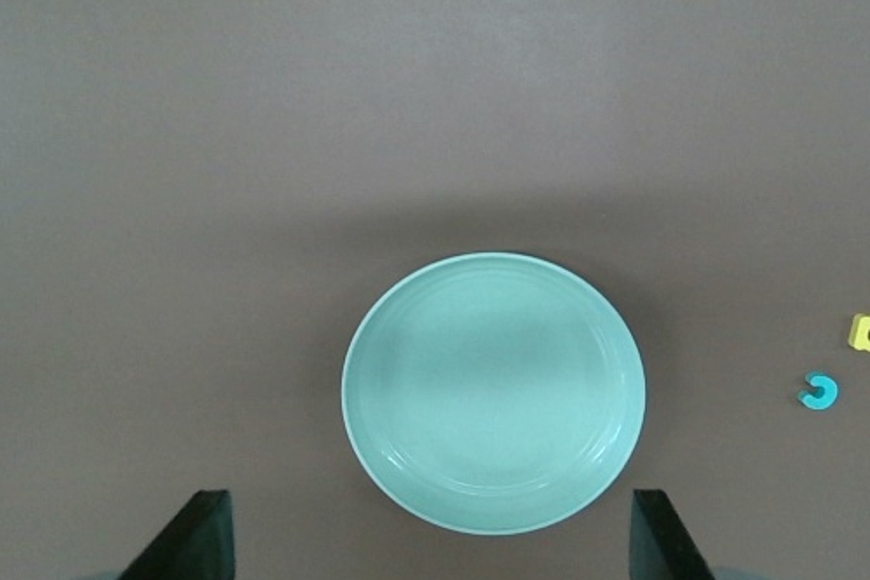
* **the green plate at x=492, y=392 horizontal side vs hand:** Right.
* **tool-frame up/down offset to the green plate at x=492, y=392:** Down: 6.1 cm.
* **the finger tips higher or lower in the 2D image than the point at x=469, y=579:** Higher.
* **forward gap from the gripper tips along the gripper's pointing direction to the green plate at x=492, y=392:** 29.2 cm.
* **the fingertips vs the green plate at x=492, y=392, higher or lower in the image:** Lower.
